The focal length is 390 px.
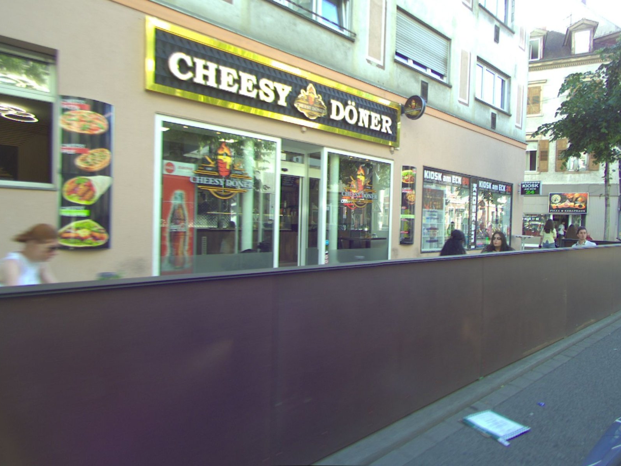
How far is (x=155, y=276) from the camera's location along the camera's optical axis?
19.6 feet

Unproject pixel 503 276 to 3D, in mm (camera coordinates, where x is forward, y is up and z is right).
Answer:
(4085, -450, 2072)

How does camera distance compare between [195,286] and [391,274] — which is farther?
[391,274]

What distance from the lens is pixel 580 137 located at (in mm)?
10422

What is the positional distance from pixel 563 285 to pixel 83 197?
260 inches

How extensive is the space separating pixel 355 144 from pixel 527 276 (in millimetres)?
5091

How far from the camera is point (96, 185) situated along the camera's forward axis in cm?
532

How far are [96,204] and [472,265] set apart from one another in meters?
4.81

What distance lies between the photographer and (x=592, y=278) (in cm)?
594

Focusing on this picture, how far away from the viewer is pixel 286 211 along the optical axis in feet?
35.5

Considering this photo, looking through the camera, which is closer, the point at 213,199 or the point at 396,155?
the point at 396,155

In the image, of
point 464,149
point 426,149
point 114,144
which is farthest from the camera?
point 464,149

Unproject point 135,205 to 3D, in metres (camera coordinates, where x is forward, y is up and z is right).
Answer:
(5.75, 0.39, -2.59)

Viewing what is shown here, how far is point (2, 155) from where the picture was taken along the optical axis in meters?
9.12

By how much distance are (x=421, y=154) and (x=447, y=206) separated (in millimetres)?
1969

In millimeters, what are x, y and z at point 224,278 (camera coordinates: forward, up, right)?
(6725, -752, -1478)

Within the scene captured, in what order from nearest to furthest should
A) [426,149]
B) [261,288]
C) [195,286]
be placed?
[195,286], [261,288], [426,149]

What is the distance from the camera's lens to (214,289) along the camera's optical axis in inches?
259

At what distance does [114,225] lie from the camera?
18.4 ft

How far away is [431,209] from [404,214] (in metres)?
1.47

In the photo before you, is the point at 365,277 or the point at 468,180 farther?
the point at 468,180

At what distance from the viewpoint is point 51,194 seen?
16.8ft

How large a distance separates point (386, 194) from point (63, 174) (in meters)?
6.91
